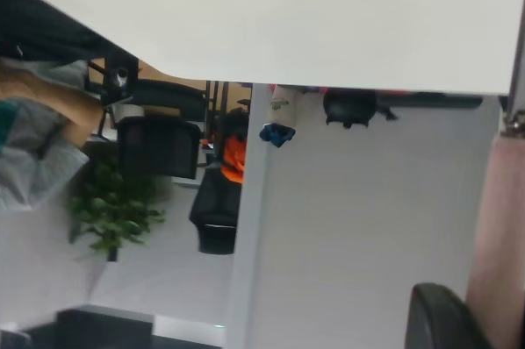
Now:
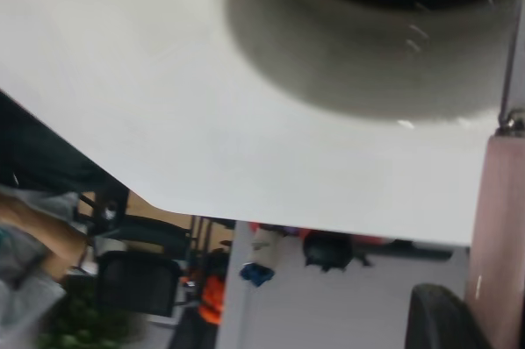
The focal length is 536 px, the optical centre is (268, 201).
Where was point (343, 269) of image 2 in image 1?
[366, 124]
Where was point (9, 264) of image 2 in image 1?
[29, 135]
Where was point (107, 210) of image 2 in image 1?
[118, 77]
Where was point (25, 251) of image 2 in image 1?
[43, 121]
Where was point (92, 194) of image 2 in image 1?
[102, 60]
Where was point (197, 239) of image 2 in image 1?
[214, 100]
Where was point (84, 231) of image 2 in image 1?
[100, 99]
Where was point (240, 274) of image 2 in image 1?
[261, 135]
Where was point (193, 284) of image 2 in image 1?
[214, 146]
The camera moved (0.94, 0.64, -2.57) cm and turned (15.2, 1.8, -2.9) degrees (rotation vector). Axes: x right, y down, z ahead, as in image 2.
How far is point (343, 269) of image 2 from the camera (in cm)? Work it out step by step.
Same point in image 1: (366, 124)
Lens distortion: small
With the camera's turn undone = (366, 124) rotated by (-15.2, -1.8, 2.9) degrees = (349, 272)
Disparity in x = 349 - 343 = 6 px, too small to triangulate
Estimated depth ≈ 152.6 cm
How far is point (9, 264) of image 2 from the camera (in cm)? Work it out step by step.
Same point in image 1: (29, 135)
Lens distortion: small
With the camera's turn undone = (29, 135) rotated by (-15.2, -1.8, 2.9) degrees = (9, 265)
Disparity in y = 265 - 264 = 1 px, too small to triangulate
Estimated depth ≈ 153.6 cm
